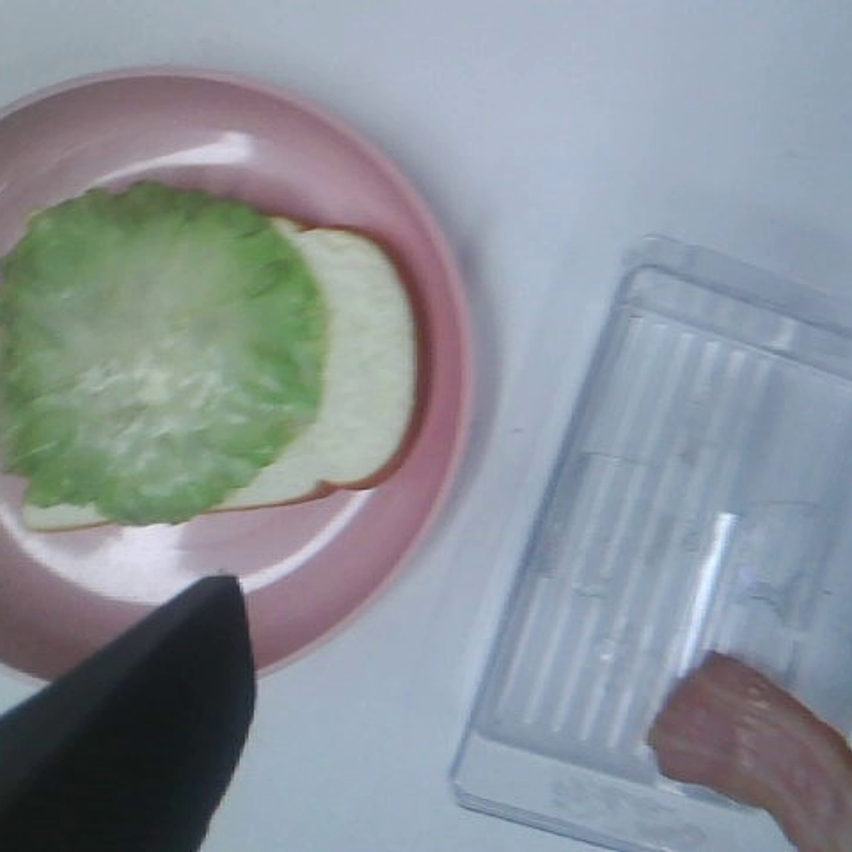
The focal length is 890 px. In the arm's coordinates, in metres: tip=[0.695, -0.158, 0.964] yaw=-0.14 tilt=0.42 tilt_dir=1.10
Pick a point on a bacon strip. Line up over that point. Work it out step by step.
Bacon strip: at (730, 735)
Going straight down, the gripper lands at: (451, 503)
Error right in the picture ≈ 0.106 m
Error up in the picture ≈ -0.088 m
Picture right, in the arm's axes = (cos(yaw), sin(yaw)) = (cos(-0.14), sin(-0.14)) = (0.990, -0.140)
Picture up, in the arm's axes = (-sin(yaw), cos(yaw)) = (0.140, 0.990)
Move = error right * picture right + error up * picture up = 0.106 * (0.990, -0.140) + (-0.088) * (0.140, 0.990) = (0.093, -0.102) m
New position = tip + move = (0.695, -0.158) + (0.093, -0.102) = (0.788, -0.260) m
Length of the move = sqrt(0.093^2 + (-0.102)^2) = 0.138 m
Already lined up (within 0.02 m)? 0.138 >= 0.02, so no
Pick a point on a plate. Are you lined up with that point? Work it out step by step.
Plate: at (55, 593)
Going straight down, the gripper lands at: (451, 503)
Error right in the picture ≈ -0.135 m
Error up in the picture ≈ -0.032 m
Picture right, in the arm's axes = (cos(yaw), sin(yaw)) = (cos(-0.14), sin(-0.14)) = (0.990, -0.140)
Picture up, in the arm's axes = (-sin(yaw), cos(yaw)) = (0.140, 0.990)
Move = error right * picture right + error up * picture up = -0.135 * (0.990, -0.140) + (-0.032) * (0.140, 0.990) = (-0.138, -0.013) m
New position = tip + move = (0.695, -0.158) + (-0.138, -0.013) = (0.557, -0.171) m
Length of the move = sqrt((-0.138)^2 + (-0.013)^2) = 0.139 m
Lined up (within 0.02 m)? 0.139 >= 0.02, so no
